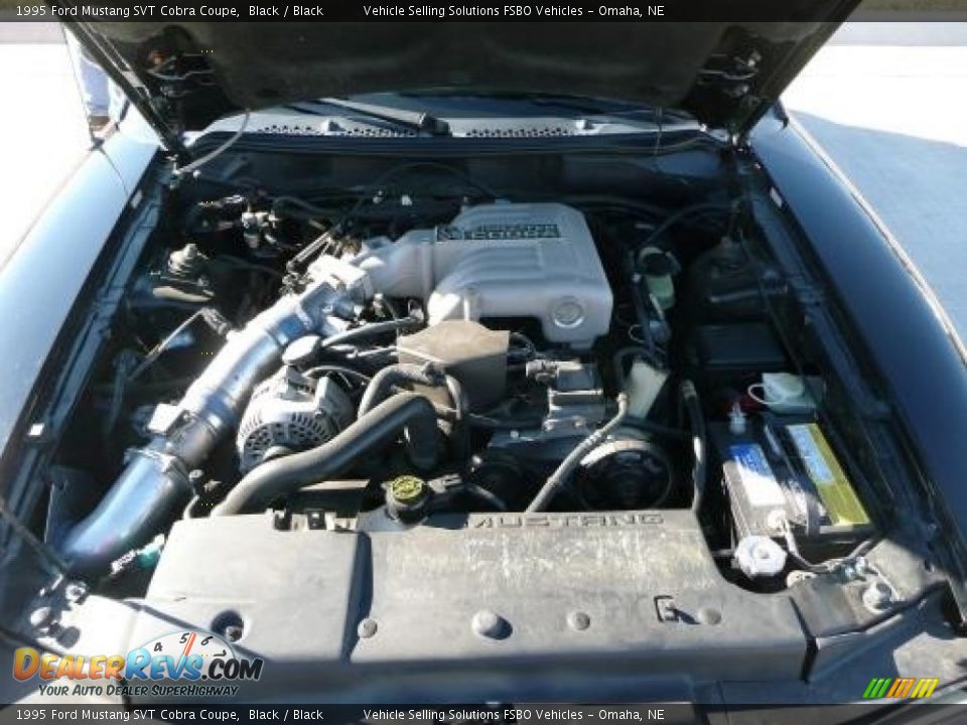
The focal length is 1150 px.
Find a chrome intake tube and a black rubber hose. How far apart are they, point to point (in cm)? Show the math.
Chrome intake tube: at (192, 433), depth: about 174.3 cm
Black rubber hose: at (340, 453), depth: about 160.0 cm
Gap across the image: about 24.3 cm
Depth gap = 174.3 - 160.0 = 14.3 cm
Total distance = sqrt(gap across the image^2 + depth gap^2) = sqrt(24.3^2 + 14.3^2) = 28.2 cm
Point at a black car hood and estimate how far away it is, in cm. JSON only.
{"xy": [464, 60], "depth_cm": 186.8}
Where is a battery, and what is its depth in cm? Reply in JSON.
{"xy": [790, 483], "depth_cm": 165.3}
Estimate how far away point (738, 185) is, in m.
2.218
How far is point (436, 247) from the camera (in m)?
1.992
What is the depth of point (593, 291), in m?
1.873
